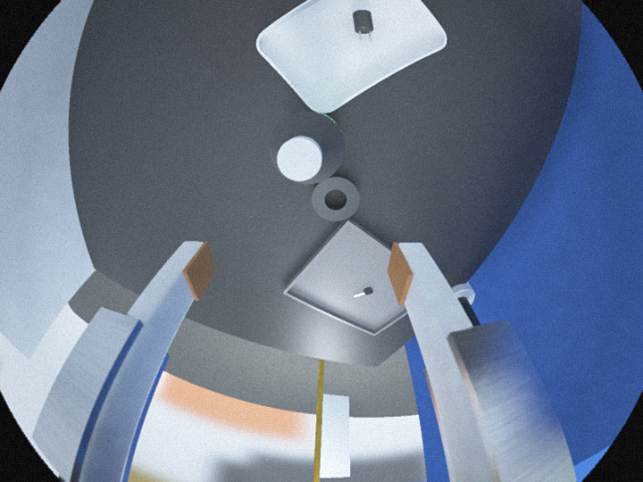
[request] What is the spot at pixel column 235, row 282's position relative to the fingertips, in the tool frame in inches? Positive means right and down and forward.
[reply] -6.8, 9.7, 9.9
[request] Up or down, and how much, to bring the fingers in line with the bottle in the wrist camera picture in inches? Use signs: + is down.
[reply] -1.3
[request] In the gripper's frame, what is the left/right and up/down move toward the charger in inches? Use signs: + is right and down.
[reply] 2.3, -7.5
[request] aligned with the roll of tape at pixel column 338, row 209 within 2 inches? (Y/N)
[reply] N
